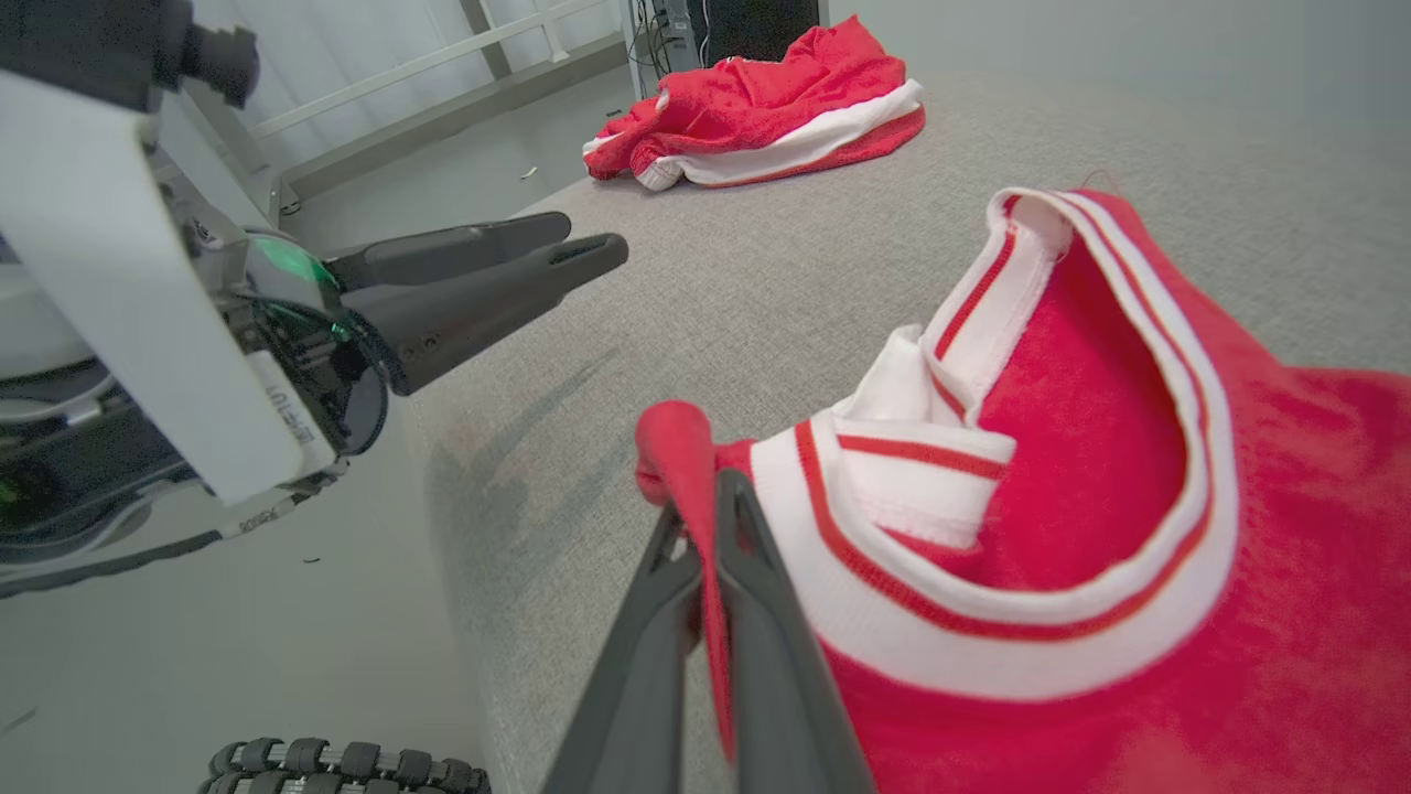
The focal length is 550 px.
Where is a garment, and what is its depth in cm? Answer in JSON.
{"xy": [752, 119], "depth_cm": 29.4}
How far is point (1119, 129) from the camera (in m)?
0.269
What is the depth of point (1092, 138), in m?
0.266
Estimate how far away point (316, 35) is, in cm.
184.6
